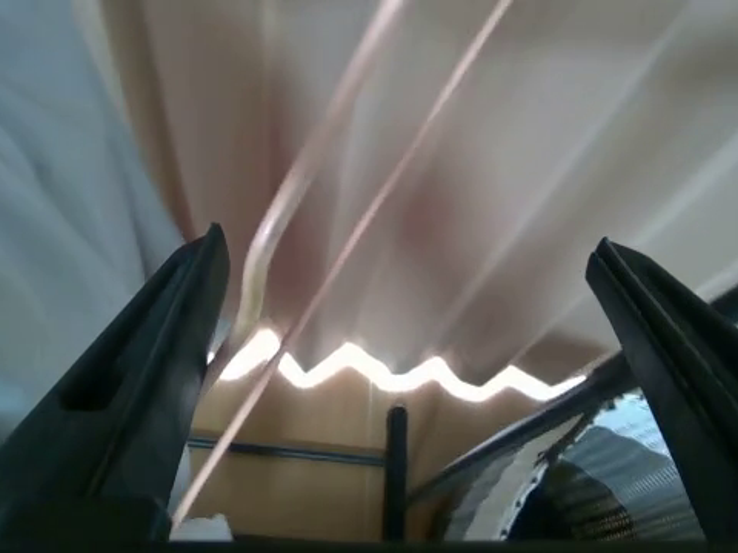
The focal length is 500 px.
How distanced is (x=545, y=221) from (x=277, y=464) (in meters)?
0.645

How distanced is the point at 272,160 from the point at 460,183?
0.200 metres

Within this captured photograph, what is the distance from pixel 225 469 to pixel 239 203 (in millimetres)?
562

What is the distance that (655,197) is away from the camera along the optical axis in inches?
23.22

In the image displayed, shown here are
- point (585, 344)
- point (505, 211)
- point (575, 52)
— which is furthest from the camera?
point (585, 344)

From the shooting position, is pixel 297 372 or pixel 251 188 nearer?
pixel 251 188

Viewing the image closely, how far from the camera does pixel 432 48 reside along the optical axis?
0.402 meters

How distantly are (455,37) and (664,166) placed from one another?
30.5 centimetres

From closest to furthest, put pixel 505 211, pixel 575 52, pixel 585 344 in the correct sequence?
pixel 575 52 → pixel 505 211 → pixel 585 344

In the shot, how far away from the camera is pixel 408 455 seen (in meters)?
0.971

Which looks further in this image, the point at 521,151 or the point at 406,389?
the point at 406,389

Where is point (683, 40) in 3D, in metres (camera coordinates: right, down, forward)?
(0.261, -0.196, 0.410)

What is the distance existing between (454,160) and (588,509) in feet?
2.376

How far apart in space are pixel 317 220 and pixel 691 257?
1.675 ft

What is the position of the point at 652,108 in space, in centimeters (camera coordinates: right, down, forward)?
(27.0, -16.0, 47.0)

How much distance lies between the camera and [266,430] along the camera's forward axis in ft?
3.098

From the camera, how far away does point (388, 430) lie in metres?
0.995

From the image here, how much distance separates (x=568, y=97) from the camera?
45.0 cm

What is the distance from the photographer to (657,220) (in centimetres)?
62.7

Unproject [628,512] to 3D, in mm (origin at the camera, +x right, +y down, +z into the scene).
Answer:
(427, 388, 812)

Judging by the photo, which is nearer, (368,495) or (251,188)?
(251,188)

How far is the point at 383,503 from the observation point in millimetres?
929

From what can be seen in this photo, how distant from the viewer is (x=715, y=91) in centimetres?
45.9
